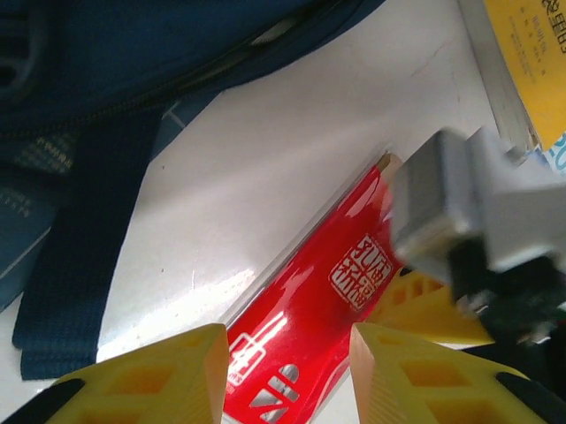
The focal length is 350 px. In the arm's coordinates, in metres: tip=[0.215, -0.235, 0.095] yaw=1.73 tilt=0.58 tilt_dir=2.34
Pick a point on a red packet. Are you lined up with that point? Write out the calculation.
Red packet: at (309, 309)
Going straight down, the gripper lands at: (209, 268)
Offset right in the picture ~ 0.050 m
Offset up in the picture ~ -0.028 m
Picture right, in the arm's axes = (cos(yaw), sin(yaw)) = (cos(1.73), sin(1.73)) = (-0.159, 0.987)
Picture up, in the arm's axes = (-sin(yaw), cos(yaw)) = (-0.987, -0.159)
Move = offset right * picture right + offset up * picture up = 0.050 * (-0.159, 0.987) + (-0.028) * (-0.987, -0.159) = (0.020, 0.054) m
New position = tip + move = (0.215, -0.235) + (0.020, 0.054) = (0.235, -0.181) m
Length of the move = sqrt(0.020**2 + 0.054**2) = 0.058 m
Lined up (within 0.02 m)? 0.058 >= 0.02, so no
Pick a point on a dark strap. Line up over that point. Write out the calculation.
Dark strap: at (80, 265)
Going straight down, the gripper lands at: (209, 268)
Offset right in the picture ~ -0.052 m
Offset up in the picture ~ 0.012 m
Picture right, in the arm's axes = (cos(yaw), sin(yaw)) = (cos(1.73), sin(1.73)) = (-0.159, 0.987)
Picture up, in the arm's axes = (-sin(yaw), cos(yaw)) = (-0.987, -0.159)
Move = offset right * picture right + offset up * picture up = -0.052 * (-0.159, 0.987) + 0.012 * (-0.987, -0.159) = (-0.004, -0.053) m
New position = tip + move = (0.215, -0.235) + (-0.004, -0.053) = (0.211, -0.288) m
Length of the move = sqrt((-0.004)**2 + (-0.053)**2) = 0.053 m
Lined up before the move (within 0.02 m)? 0.053 >= 0.02, so no
